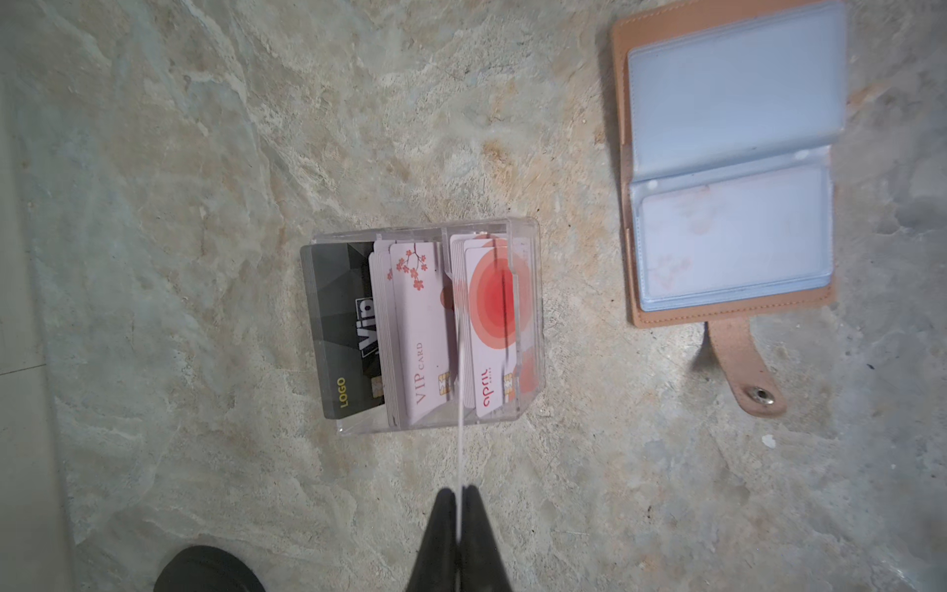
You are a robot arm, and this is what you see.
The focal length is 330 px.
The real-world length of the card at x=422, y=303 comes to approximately 3 inches.
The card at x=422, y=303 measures 1 inch across.
